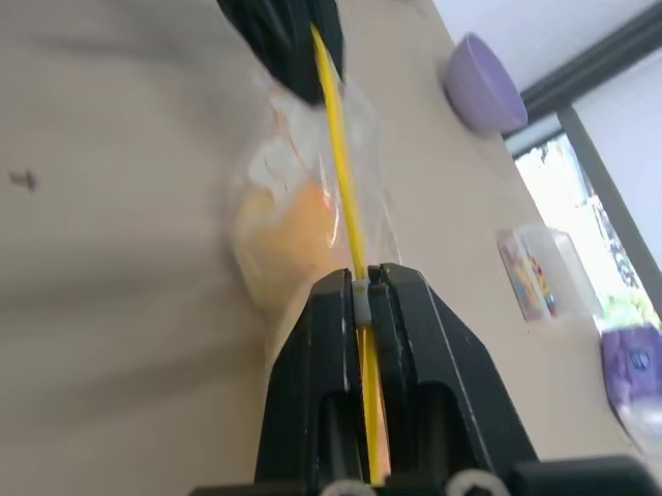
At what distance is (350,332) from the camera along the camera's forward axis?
72mm

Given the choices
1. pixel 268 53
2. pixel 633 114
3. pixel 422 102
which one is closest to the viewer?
pixel 268 53

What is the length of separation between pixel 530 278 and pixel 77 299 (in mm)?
418

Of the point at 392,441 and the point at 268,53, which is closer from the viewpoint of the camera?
the point at 392,441

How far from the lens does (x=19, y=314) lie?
4.79 inches

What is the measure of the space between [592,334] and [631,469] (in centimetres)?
56.9

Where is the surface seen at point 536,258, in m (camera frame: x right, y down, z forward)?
(0.230, 0.013, 0.446)

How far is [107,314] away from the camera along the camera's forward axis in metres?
0.138

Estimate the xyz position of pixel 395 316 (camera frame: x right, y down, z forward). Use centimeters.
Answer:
(1.3, 1.3, 7.5)

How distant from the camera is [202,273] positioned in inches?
6.60

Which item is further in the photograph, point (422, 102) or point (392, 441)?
point (422, 102)

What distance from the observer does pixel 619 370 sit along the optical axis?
46.0 cm

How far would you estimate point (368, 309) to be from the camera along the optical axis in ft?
0.262

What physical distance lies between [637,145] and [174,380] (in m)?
0.895

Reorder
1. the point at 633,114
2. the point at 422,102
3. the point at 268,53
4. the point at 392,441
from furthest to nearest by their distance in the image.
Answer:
the point at 633,114 > the point at 422,102 > the point at 268,53 > the point at 392,441

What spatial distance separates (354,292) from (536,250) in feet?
1.421

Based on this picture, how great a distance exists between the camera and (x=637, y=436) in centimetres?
43.5

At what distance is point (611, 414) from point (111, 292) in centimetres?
55.4

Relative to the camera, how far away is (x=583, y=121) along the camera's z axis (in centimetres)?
77.6

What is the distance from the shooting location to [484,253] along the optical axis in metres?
0.395

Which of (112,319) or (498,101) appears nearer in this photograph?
(112,319)

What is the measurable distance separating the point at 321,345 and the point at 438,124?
42.0 cm

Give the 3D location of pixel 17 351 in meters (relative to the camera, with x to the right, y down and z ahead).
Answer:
(-0.090, 0.031, 0.118)
